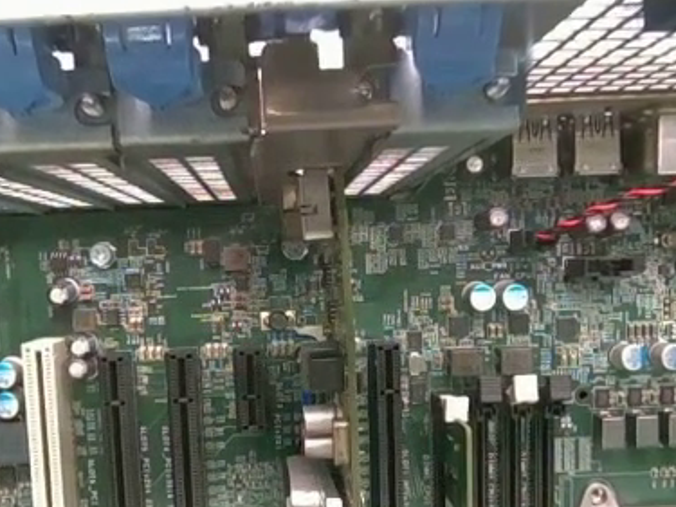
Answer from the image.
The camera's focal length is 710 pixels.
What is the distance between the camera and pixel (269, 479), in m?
0.214

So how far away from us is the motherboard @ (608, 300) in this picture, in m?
0.225

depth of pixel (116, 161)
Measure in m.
0.119

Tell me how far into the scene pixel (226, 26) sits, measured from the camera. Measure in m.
0.106

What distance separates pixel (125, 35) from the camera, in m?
0.094

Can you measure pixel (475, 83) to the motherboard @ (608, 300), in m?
0.138

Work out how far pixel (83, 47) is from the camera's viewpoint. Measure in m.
0.104

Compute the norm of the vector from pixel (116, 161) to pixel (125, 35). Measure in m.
0.030

